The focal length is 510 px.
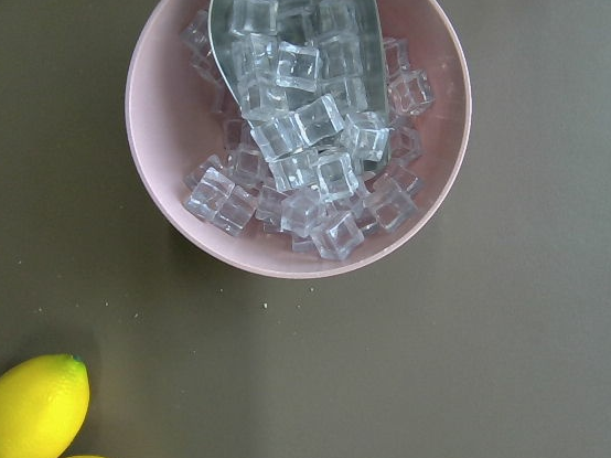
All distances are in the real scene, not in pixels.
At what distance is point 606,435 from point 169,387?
0.335m

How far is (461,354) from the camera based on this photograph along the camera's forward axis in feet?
1.271

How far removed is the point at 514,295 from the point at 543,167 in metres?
0.100

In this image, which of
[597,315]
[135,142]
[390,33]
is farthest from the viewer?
[597,315]

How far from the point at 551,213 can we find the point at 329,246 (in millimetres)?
189

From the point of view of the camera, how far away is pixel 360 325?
1.279 feet

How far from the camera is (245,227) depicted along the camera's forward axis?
339mm

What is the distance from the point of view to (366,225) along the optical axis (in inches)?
12.47

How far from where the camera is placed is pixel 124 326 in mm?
395

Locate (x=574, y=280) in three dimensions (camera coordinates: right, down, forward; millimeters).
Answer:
(205, 40, 384)

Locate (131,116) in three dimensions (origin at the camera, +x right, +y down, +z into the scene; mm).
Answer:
(-100, -65, 296)

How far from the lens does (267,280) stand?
39.2 cm

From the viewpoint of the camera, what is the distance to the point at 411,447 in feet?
1.279

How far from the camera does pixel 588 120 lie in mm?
381

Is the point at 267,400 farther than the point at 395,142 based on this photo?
Yes

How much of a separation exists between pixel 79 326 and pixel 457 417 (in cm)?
29.6

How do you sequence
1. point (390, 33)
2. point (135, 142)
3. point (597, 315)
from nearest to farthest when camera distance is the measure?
point (135, 142)
point (390, 33)
point (597, 315)

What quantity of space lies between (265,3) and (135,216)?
18.9 cm

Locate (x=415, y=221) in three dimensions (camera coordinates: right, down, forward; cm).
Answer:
(6.4, -0.5, 29.5)

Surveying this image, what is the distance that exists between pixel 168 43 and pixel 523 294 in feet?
1.008

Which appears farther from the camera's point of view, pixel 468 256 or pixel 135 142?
pixel 468 256

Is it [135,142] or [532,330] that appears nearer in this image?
[135,142]

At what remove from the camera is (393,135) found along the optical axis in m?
0.338
